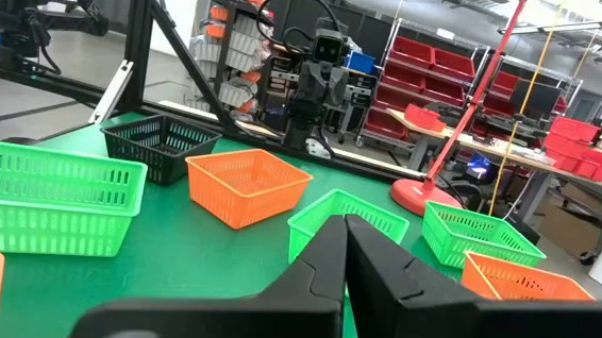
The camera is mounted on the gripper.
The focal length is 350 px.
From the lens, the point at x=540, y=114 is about 3.17 m away.
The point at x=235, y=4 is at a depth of 2.20 m.
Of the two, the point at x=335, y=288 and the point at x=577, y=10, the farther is the point at x=577, y=10.
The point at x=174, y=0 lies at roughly 3.06 m from the camera.
